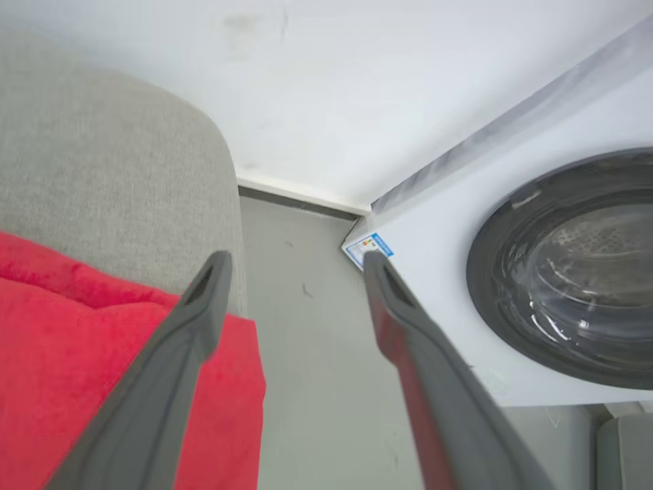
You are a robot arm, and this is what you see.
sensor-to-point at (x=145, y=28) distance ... 39.2 cm
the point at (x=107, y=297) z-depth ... 19.7 cm
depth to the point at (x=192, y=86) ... 47.7 cm
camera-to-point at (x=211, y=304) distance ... 8.3 cm
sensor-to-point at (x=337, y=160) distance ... 68.3 cm
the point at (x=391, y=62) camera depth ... 50.8 cm
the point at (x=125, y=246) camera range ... 23.4 cm
